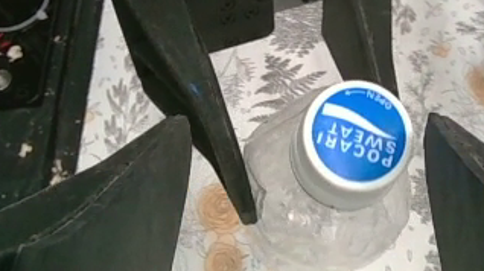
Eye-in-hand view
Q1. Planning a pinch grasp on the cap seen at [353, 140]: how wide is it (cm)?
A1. approximately 2.8 centimeters

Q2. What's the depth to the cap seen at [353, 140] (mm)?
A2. approximately 150 millimeters

